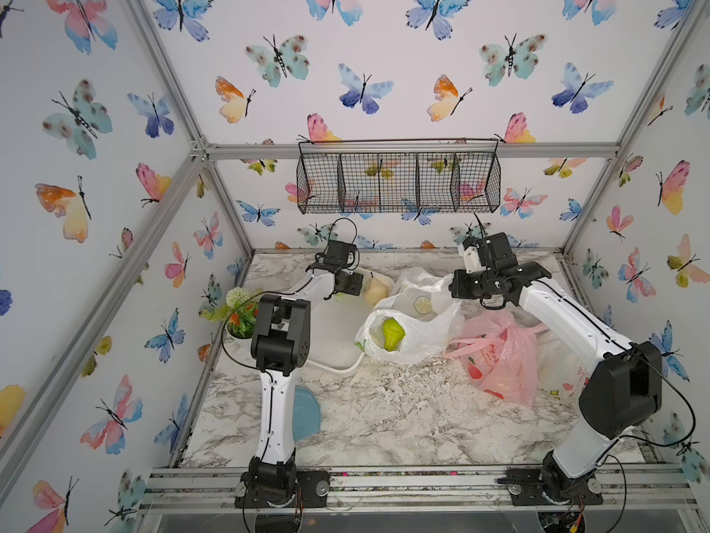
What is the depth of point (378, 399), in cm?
88.9
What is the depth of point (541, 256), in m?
1.218
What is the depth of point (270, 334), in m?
0.620
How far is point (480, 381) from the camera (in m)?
0.878
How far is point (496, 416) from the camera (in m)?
0.861
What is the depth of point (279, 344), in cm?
60.7
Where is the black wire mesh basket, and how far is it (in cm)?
(326, 179), 100.2 cm
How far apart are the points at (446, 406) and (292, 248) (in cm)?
79.8
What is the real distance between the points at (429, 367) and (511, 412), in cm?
23.8
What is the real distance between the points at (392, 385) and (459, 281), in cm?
35.3
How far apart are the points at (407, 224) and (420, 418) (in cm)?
64.3
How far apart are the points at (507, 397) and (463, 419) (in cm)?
12.6
